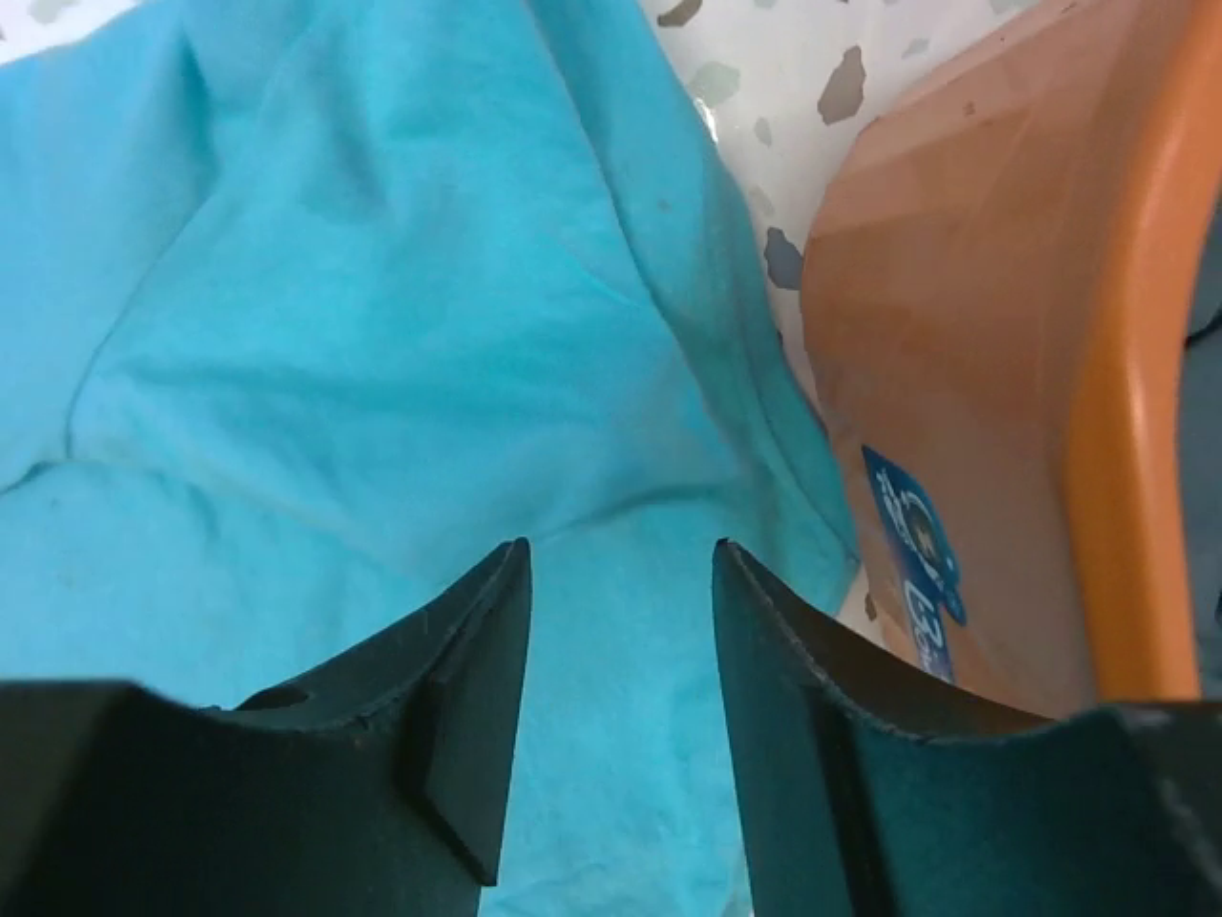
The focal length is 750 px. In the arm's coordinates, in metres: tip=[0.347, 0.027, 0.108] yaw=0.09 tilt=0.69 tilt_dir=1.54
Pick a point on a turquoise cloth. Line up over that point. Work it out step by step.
Turquoise cloth: pixel (384, 287)
Spot straight below the gripper: (593, 468)
Offset right in the picture ~ -0.061 m
Offset up in the picture ~ 0.057 m
Picture right, in the arm's axes = (cos(yaw), sin(yaw)) = (cos(0.09), sin(0.09)) = (0.996, 0.090)
Picture up, in the arm's axes = (-sin(yaw), cos(yaw)) = (-0.090, 0.996)
Move = offset right * picture right + offset up * picture up = -0.061 * (0.996, 0.090) + 0.057 * (-0.090, 0.996) = (-0.066, 0.051) m
Target = tip + move = (0.347, 0.027) + (-0.066, 0.051) = (0.281, 0.078) m
Distance to move = sqrt((-0.066)**2 + 0.051**2) = 0.083 m
Lined up to begin with (within 0.02 m)? 0.083 >= 0.02, so no
